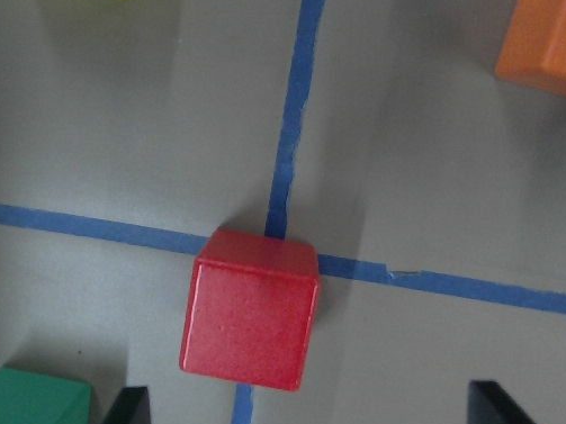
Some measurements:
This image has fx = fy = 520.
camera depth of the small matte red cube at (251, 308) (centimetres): 20.2
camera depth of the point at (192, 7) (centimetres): 22.7
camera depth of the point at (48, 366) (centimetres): 26.2
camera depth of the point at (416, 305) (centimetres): 25.1
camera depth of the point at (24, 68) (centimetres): 23.4
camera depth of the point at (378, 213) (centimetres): 24.3
